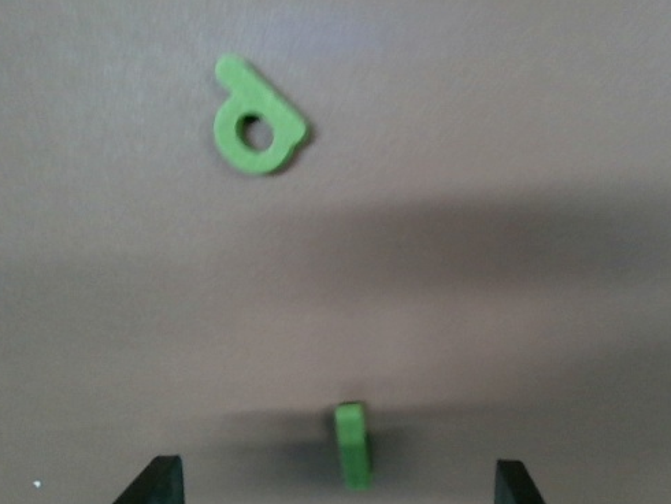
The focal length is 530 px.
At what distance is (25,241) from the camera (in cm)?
18.5

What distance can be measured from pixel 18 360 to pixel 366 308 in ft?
0.409

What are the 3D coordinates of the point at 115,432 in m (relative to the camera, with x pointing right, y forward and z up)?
(-0.079, 0.195, -0.066)

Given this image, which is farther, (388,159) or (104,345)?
(104,345)

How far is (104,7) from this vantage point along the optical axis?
16.8 cm

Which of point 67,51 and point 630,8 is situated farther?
point 67,51

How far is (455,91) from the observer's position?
0.526ft

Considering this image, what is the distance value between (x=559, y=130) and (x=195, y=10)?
0.116m

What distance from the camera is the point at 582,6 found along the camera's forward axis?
0.152 meters

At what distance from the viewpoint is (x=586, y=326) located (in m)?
0.169

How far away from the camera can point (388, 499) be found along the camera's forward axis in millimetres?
189

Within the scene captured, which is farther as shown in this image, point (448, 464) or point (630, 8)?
point (448, 464)

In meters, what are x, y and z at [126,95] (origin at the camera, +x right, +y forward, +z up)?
(-0.064, 0.172, 0.048)

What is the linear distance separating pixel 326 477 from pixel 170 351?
0.072 meters

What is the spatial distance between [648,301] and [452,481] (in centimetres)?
9.2

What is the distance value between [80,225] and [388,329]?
107mm

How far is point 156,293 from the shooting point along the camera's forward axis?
0.601 ft

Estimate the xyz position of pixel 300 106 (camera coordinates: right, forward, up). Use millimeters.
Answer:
(-10, 167, 45)

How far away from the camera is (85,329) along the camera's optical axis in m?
0.189

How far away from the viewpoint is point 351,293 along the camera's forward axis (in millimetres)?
176

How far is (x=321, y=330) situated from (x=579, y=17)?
0.125 metres
